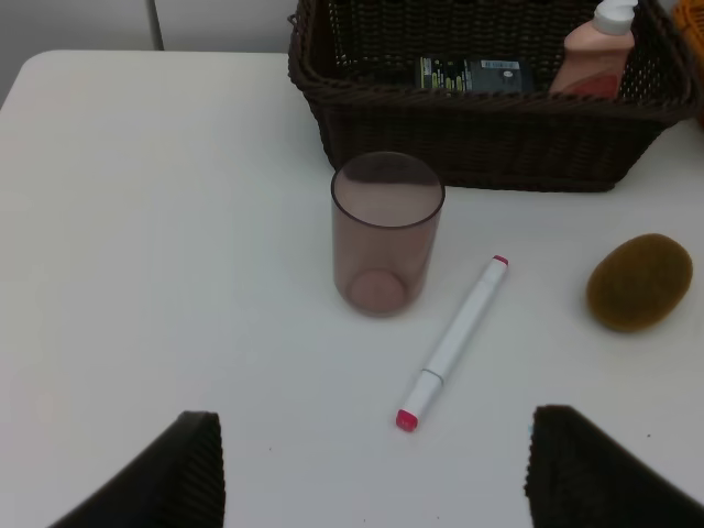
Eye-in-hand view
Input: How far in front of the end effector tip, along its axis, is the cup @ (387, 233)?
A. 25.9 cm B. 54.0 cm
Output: A.
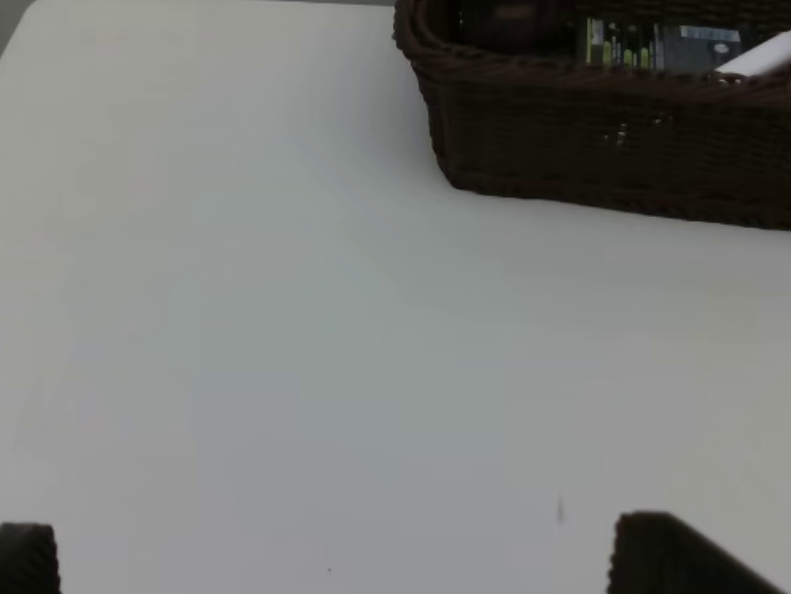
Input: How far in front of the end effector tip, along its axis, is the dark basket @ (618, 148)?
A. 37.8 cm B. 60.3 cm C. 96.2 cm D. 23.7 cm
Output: A.
